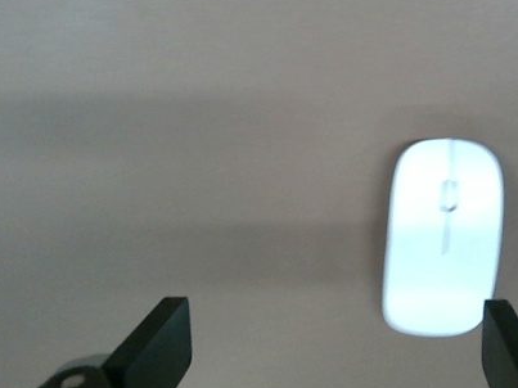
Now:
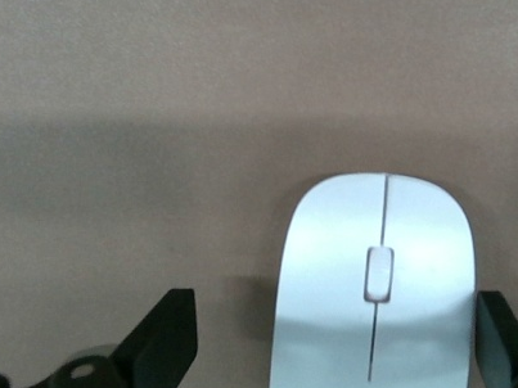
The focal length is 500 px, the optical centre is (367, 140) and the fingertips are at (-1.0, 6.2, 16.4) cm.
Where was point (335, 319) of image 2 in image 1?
[425, 221]
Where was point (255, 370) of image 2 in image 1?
[365, 265]
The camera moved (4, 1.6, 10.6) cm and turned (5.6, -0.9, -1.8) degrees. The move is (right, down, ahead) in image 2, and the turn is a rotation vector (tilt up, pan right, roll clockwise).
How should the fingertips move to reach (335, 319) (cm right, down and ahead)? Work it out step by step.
Same point in image 1: (425, 221)
Lens distortion: small
Corrected for the turn = (425, 221) rotated by (-5.6, 0.9, 1.8) degrees = (431, 274)
Disparity in x = 431 − 335 = 96 px
Pixels from centre = 431 − 367 = 64 px
Depth = (focal length × move right − pixels from centre × move ahead) ÷ disparity = (500 × 4 − 64 × 10.6) ÷ 96 = (2000 − 678.4) ÷ 96 = 1321.6 ÷ 96 = 13.8 cm
Right of the camera = (x − centre x) × depth ÷ focal length = (335 − 367) × 13.8 ÷ 500 = -0.9 cm
Down from the camera = (y − centre y) × depth ÷ focal length = (319 − 140) × 13.8 ÷ 500 = 4.9 cm
Offset = (right, down, depth) − fingertips = (-0.9, 4.9, 13.8) − (-1.0, 6.2, 16.4) = (0.1, -1.3, -2.6) cm
Between the fingers? maybe
